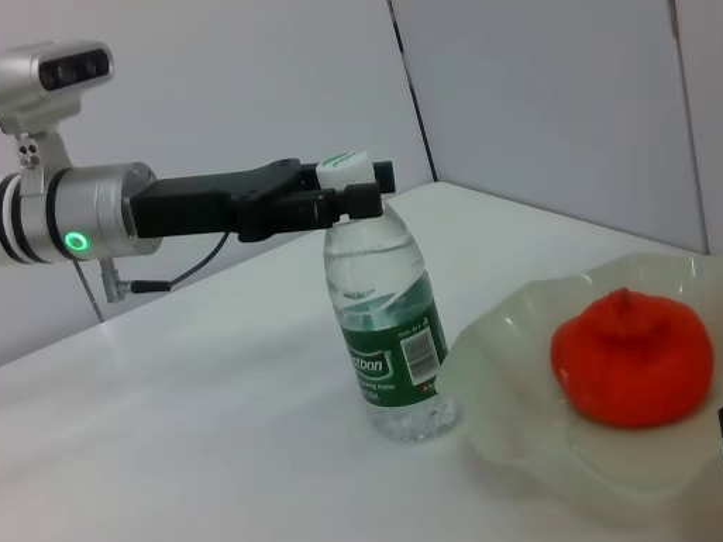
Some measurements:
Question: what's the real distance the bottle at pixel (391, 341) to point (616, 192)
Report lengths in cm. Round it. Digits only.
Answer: 30

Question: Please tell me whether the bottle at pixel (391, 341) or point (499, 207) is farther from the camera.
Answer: point (499, 207)

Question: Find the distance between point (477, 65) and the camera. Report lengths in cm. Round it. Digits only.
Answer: 81

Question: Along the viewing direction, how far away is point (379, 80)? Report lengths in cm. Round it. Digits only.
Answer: 94

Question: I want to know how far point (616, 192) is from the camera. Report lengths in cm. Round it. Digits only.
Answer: 71

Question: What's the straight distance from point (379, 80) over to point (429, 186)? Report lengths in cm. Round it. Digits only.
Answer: 13

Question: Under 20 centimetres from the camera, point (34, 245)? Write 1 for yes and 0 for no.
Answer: 0

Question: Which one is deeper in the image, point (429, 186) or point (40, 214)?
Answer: point (429, 186)

